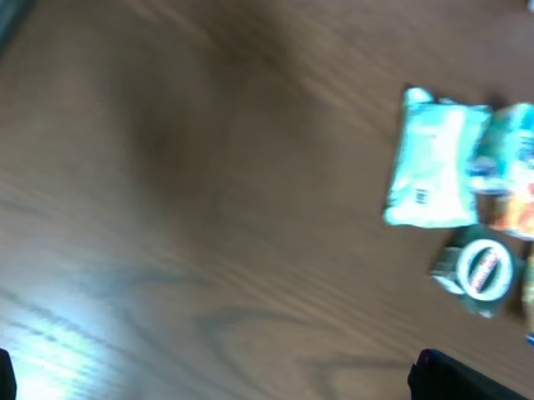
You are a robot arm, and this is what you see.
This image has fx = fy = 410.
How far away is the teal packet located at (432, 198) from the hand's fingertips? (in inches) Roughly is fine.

~13 in.

